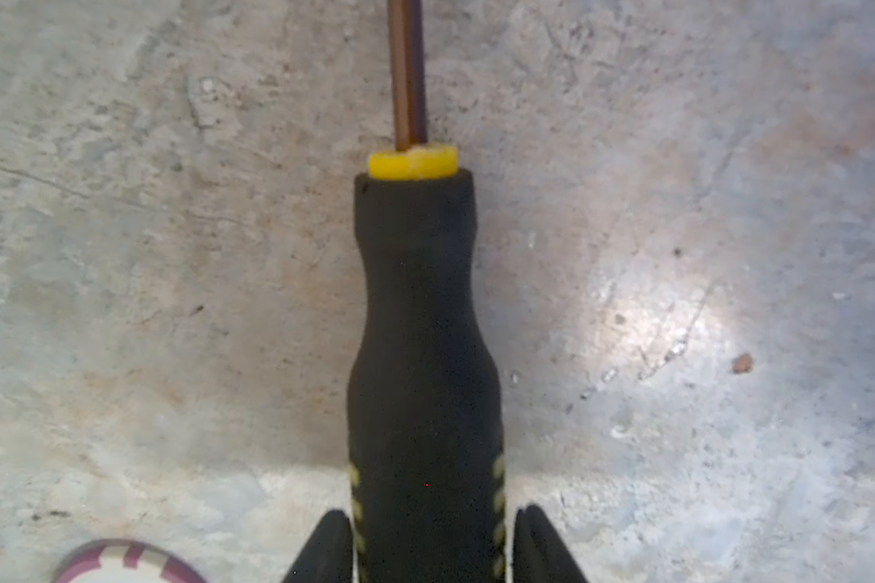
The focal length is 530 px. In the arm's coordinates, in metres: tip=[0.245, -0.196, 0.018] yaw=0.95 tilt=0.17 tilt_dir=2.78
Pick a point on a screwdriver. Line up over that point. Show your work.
Screwdriver: pixel (423, 390)
Going straight down, the gripper lands at: (436, 524)
Offset right in the picture ≈ -0.002 m
Offset up in the picture ≈ 0.033 m
Picture right, in the arm's axes = (cos(yaw), sin(yaw)) = (cos(0.95), sin(0.95)) = (0.582, 0.813)
Picture up, in the arm's axes = (-sin(yaw), cos(yaw)) = (-0.813, 0.582)
Move = offset right × picture right + offset up × picture up = -0.002 × (0.582, 0.813) + 0.033 × (-0.813, 0.582) = (-0.028, 0.018) m
Target = tip + move = (0.245, -0.196) + (-0.028, 0.018) = (0.217, -0.178) m
Length of the move = √((-0.028)² + 0.018²) = 0.033 m
Lined up before moving (within 0.02 m)? 0.033 ≥ 0.02, so no
